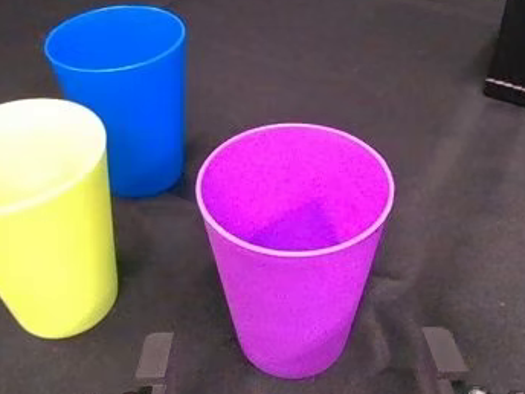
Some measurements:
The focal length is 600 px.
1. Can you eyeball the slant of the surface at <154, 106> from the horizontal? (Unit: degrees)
82 degrees
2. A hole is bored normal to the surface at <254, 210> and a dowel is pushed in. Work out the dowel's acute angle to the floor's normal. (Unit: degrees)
86 degrees
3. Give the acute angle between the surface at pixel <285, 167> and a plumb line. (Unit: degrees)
6 degrees
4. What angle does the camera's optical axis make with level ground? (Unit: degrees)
43 degrees
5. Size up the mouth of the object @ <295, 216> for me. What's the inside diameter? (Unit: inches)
2.4 in
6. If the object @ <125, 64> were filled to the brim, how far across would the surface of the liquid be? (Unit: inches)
2.4 in
